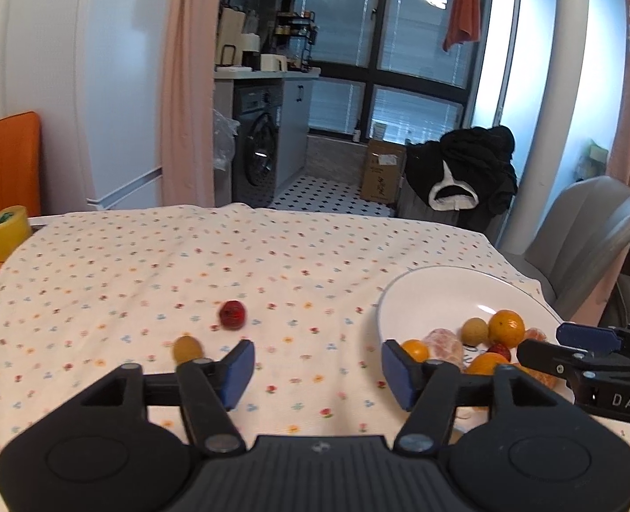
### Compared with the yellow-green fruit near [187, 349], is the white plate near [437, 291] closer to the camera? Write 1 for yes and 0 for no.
0

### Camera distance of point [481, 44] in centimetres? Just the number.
186.9

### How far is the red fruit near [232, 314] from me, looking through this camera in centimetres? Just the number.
26.5

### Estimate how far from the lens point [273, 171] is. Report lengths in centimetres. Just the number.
209.2

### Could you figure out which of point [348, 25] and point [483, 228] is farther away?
point [348, 25]

